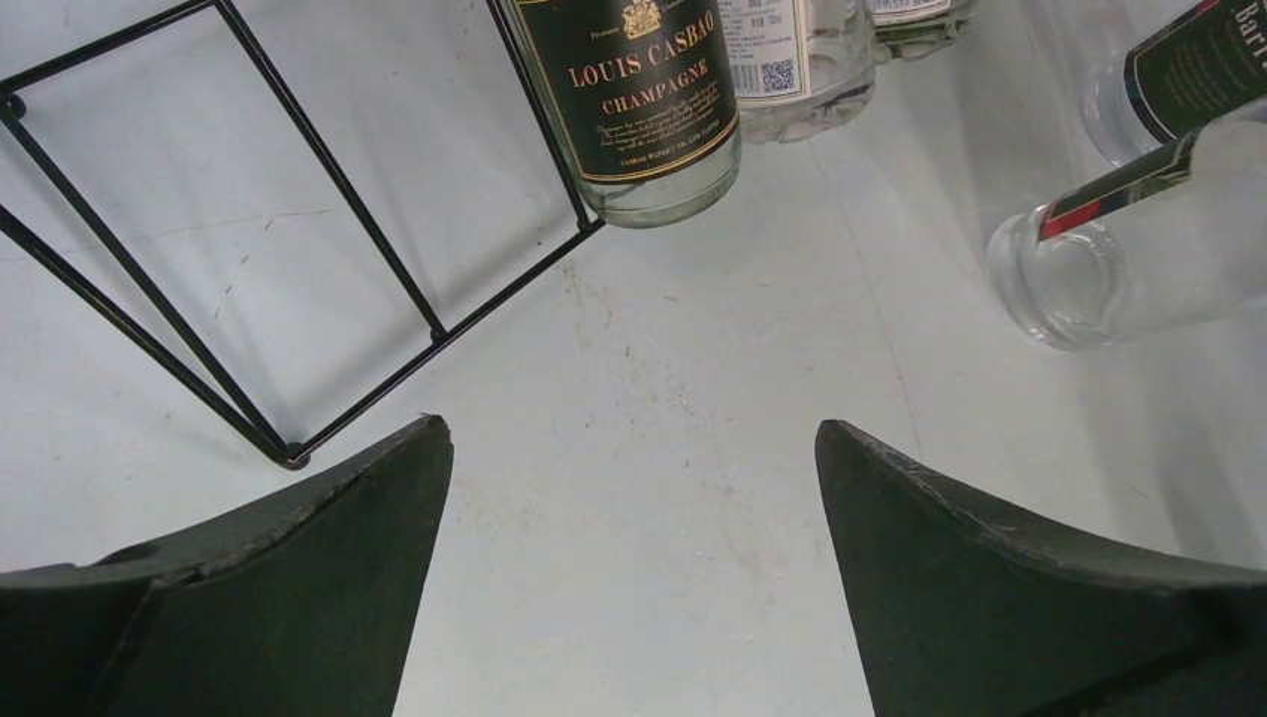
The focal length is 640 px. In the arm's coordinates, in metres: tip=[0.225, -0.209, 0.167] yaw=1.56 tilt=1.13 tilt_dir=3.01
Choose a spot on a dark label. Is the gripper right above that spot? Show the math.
Dark label: pixel (626, 53)
Going straight down, the gripper lands at: (542, 475)
Error right in the picture ~ 0.011 m
Error up in the picture ~ 0.146 m
Picture right, in the arm's axes = (cos(yaw), sin(yaw)) = (cos(1.56), sin(1.56)) = (0.011, 1.000)
Picture up, in the arm's axes = (-sin(yaw), cos(yaw)) = (-1.000, 0.011)
Move = error right * picture right + error up * picture up = 0.011 * (0.011, 1.000) + 0.146 * (-1.000, 0.011) = (-0.146, 0.013) m
New position = tip + move = (0.225, -0.209) + (-0.146, 0.013) = (0.079, -0.196) m
Distance to move = sqrt((-0.146)**2 + 0.013**2) = 0.147 m
Lined up (within 0.02 m)? 0.147 >= 0.02, so no
